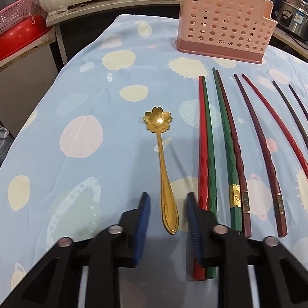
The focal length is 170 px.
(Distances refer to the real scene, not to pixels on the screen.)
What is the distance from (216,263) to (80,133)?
155 millimetres

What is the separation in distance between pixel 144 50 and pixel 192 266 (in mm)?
302

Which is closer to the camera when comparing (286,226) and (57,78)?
(286,226)

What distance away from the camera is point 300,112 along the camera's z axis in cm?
19.3

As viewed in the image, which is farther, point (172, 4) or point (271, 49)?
point (172, 4)

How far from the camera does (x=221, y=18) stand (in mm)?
204

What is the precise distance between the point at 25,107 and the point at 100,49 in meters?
0.495

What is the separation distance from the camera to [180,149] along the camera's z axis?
0.153m

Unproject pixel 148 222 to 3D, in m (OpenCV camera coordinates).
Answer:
(-0.004, 0.045, 0.108)

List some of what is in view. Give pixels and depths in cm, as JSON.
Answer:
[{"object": "pink holder", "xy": [226, 24], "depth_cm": 21.2}, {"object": "gold spoon", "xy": [164, 167], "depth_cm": 14.3}]

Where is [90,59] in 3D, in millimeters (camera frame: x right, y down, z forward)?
(-108, -155, 240)

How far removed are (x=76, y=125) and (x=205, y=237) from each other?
0.510ft

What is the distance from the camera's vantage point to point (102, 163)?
142 mm

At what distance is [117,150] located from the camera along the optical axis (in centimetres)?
15.0

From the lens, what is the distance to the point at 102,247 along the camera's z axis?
6.7 centimetres

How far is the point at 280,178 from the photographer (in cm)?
13.5

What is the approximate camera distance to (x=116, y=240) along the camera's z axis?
2.91 inches

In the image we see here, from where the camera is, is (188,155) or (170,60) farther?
(170,60)
